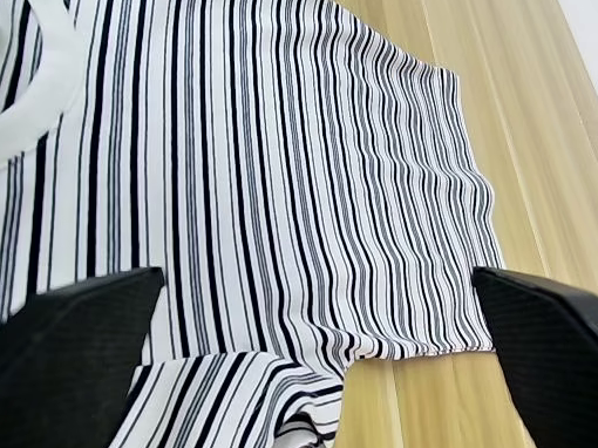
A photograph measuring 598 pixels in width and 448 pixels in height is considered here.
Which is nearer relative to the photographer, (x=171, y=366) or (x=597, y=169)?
(x=171, y=366)

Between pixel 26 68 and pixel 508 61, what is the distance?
638 millimetres

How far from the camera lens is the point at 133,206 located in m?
0.184

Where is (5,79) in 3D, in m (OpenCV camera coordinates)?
(-0.143, -0.070, 0.173)

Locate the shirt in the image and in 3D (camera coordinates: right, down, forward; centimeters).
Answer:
[256,158], at (-2.9, -4.4, 24.4)

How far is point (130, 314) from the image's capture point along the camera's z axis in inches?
3.07

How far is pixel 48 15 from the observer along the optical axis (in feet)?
0.648

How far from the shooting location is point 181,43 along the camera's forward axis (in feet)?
0.799

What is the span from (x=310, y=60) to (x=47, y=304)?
30.7cm

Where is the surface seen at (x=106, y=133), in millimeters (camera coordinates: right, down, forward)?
(-103, -48, 192)

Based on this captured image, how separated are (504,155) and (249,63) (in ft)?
1.181

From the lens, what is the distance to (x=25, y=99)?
0.175 m

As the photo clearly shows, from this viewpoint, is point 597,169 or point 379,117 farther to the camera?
point 597,169

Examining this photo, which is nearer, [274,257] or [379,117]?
[274,257]

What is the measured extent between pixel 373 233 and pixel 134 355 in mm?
227

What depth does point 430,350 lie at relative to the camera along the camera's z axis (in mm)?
267

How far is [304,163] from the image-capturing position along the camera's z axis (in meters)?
0.269

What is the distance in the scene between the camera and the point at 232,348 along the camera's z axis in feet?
0.597
